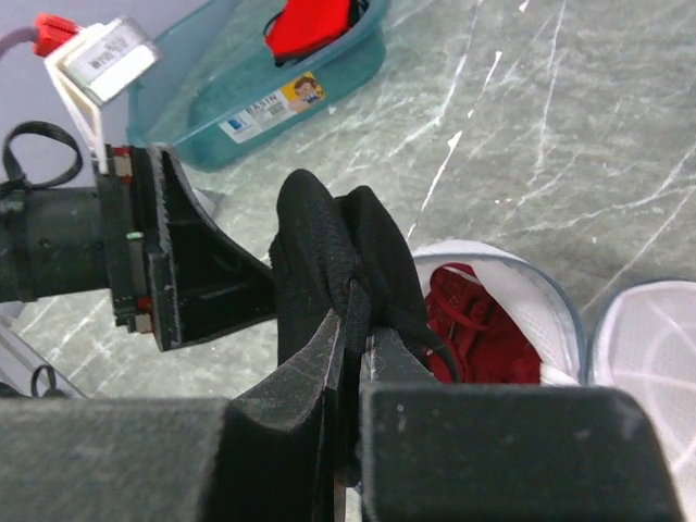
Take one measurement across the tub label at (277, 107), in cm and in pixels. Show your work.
True span ~ 12.4 cm
Endpoints: (229, 135), (318, 84)
Span in pixels = sqrt((318 - 229)**2 + (135 - 84)**2) = 103 px
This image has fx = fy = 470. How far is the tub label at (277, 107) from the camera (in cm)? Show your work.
Depth = focal length * true span / span in pixels = 470 * 12.4 / 103 = 56.6 cm
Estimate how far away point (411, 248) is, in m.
0.456
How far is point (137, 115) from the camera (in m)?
0.618
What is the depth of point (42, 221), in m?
0.221
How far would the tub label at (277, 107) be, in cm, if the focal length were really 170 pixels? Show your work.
Depth = focal length * true span / span in pixels = 170 * 12.4 / 103 = 20.5 cm
